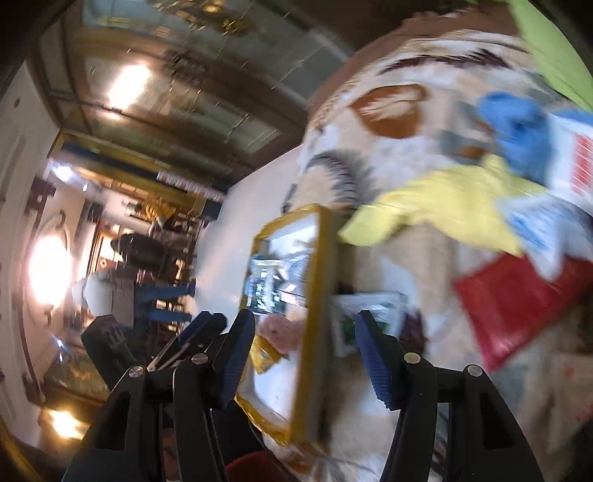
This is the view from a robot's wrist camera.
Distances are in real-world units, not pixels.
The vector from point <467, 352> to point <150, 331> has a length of 311.6 cm.
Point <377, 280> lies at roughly 23.1 cm from the camera.
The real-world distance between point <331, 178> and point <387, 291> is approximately 19.1 cm.
